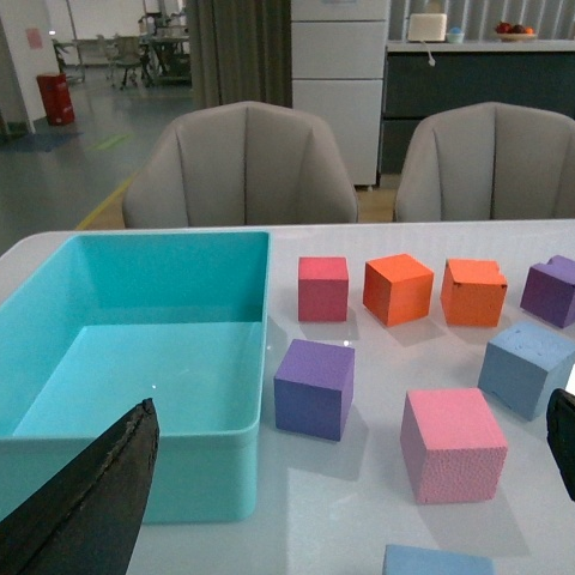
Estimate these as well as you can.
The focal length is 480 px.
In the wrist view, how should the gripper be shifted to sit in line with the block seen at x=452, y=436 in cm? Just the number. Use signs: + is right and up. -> (+10.2, -18.7)
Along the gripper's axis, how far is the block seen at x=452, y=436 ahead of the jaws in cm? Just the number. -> 16.5
